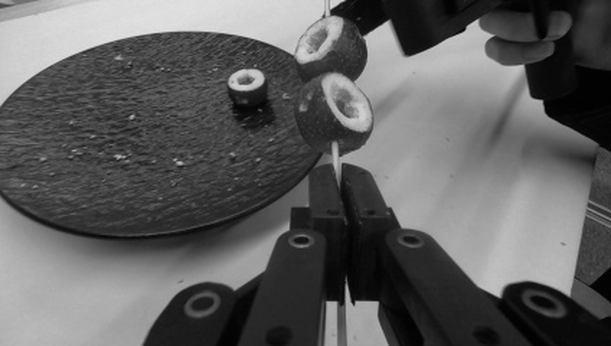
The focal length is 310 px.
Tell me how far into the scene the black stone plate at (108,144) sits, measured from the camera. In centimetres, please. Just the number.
19.5
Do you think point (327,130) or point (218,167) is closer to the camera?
point (327,130)
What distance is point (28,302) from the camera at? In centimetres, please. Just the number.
14.2
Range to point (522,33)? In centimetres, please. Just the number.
16.9
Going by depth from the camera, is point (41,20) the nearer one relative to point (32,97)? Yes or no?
no
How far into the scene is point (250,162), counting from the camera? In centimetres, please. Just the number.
19.3
